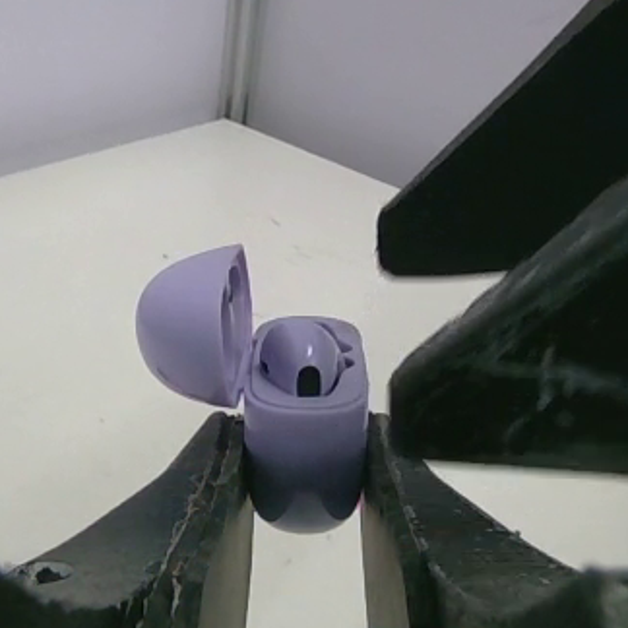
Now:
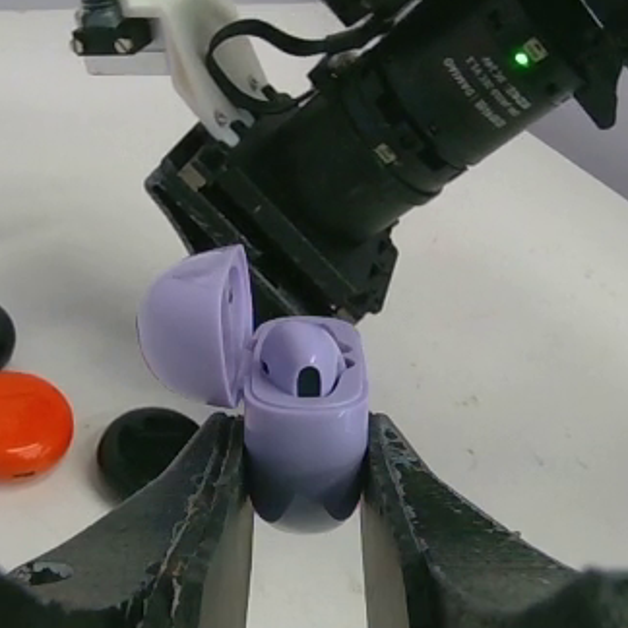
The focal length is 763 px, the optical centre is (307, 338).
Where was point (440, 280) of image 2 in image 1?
hidden
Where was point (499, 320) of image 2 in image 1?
hidden
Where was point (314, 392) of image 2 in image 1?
moved
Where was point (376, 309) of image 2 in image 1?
hidden
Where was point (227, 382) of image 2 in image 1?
moved
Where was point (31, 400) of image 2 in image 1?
out of view
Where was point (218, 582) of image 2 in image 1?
on the gripper
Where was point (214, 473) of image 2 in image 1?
on the gripper
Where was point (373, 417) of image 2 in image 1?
on the gripper
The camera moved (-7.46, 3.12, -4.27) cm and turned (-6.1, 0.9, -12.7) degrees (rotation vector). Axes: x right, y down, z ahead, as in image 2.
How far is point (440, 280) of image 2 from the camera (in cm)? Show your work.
In image 1: hidden, so can't triangulate
Estimated depth ~ 51.3 cm
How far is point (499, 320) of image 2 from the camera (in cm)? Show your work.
In image 1: hidden, so can't triangulate
Estimated depth ~ 50.1 cm
